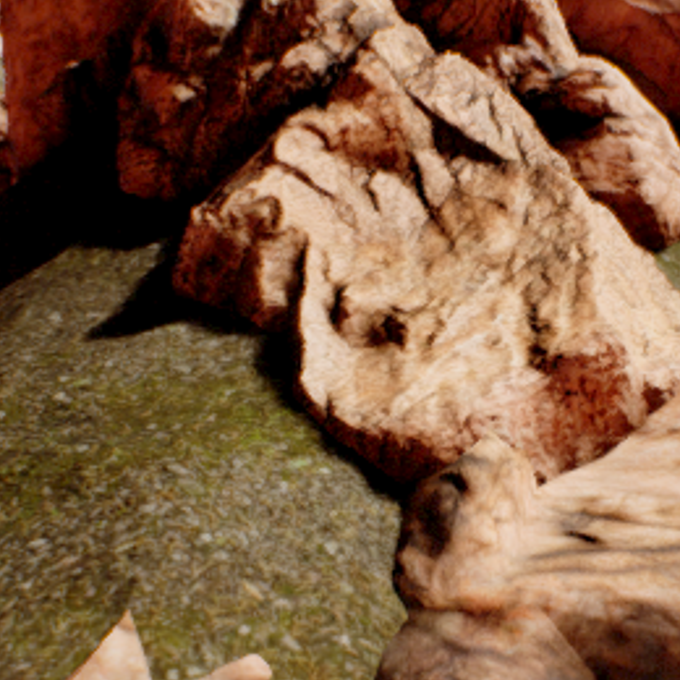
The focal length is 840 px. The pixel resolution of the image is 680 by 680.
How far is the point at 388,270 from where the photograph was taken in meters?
6.43

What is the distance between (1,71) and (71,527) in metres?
61.5

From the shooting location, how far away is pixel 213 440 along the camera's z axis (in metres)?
5.01

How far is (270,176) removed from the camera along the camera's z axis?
6.71 metres

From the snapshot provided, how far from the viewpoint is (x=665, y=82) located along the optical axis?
9.47m

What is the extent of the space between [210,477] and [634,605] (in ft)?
7.74

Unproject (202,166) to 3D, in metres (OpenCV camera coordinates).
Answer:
(-1.12, -1.50, 7.67)

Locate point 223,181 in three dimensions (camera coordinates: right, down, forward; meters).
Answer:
(-0.92, -1.33, 7.45)

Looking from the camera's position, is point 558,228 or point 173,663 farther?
point 558,228

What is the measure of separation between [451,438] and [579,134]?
15.8 ft

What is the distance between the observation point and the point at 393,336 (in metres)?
5.79

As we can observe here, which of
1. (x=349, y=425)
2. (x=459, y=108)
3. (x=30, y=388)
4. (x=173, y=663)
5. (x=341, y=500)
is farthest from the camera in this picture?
(x=459, y=108)

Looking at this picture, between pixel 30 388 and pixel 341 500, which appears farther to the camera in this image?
pixel 30 388

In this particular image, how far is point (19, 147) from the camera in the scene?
11.3 meters

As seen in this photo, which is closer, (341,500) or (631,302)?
(341,500)

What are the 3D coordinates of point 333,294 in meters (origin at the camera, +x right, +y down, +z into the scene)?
(0.00, -0.31, 5.99)

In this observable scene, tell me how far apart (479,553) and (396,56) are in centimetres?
505

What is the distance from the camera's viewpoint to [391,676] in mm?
3788

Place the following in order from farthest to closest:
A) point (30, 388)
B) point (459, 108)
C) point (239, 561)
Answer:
1. point (459, 108)
2. point (30, 388)
3. point (239, 561)

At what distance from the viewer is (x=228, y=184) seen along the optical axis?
6908 millimetres

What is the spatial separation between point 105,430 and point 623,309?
380cm

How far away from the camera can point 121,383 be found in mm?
5843

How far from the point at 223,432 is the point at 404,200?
3097 mm
